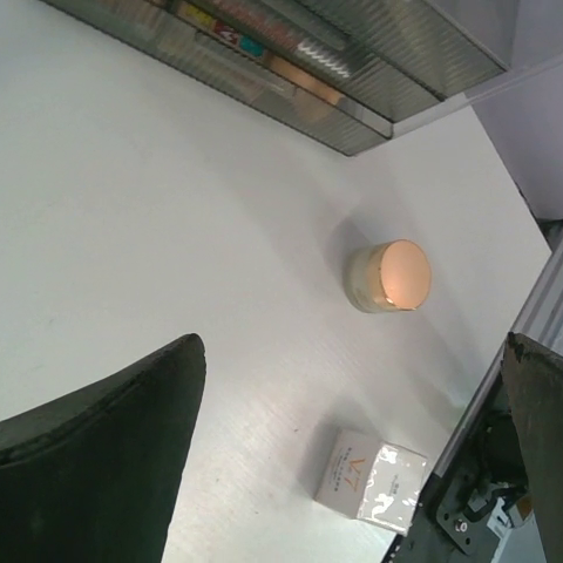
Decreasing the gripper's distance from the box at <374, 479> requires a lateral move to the right.
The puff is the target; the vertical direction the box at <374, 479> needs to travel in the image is up.
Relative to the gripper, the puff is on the right.
